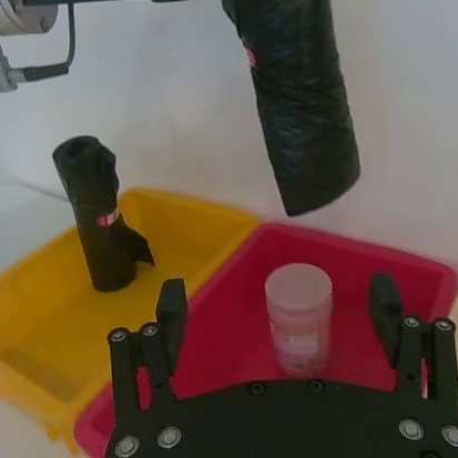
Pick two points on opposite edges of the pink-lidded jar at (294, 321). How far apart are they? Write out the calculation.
Real size ~ 4.3 cm
Edges: (271, 321), (329, 321)
Apparent size = 329 - 271 = 58 px
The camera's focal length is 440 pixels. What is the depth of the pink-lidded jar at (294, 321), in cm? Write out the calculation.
Distance from the camera = focal length * real size / apparent size = 440 * 4.3 / 58 = 32.6 cm
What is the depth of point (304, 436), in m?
0.098
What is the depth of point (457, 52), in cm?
28.5
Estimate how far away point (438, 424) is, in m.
0.098
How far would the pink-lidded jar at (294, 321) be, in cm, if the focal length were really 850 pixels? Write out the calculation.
Distance from the camera = focal length * real size / apparent size = 850 * 4.3 / 58 = 63.0 cm
